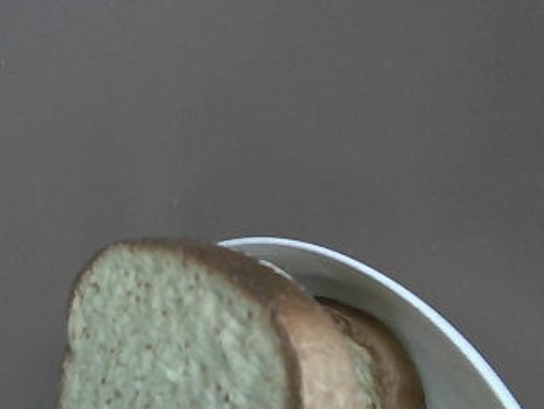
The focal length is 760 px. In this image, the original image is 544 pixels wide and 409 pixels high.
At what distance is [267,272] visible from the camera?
0.555ft

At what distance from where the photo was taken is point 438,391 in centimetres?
21.9

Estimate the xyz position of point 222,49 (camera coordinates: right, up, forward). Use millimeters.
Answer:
(-19, 60, 294)

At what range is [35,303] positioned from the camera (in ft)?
1.212

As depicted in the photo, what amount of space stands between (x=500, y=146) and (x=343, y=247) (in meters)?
0.061

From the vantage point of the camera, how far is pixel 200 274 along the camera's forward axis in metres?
0.170

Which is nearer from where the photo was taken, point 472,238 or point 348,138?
point 472,238

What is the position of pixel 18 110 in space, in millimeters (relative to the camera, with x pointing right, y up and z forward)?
(-132, 49, 385)

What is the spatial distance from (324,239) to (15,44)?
0.223 meters

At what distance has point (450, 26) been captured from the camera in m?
0.234

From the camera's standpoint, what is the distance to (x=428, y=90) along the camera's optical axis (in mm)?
237

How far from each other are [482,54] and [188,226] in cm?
13.2

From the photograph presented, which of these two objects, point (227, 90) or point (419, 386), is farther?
point (227, 90)

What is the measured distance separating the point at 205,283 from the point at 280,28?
0.137 metres

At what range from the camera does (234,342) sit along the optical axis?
15.6 cm

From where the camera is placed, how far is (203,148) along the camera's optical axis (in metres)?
0.298

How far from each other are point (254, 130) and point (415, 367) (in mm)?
107

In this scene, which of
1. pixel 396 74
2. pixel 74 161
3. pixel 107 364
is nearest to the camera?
pixel 107 364

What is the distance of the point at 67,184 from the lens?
35.5cm

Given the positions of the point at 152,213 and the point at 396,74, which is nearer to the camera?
the point at 396,74

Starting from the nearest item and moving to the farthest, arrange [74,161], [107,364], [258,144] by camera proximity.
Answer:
[107,364]
[258,144]
[74,161]

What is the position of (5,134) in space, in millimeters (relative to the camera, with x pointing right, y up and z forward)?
(-141, 37, 393)

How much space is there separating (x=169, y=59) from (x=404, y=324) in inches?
6.16
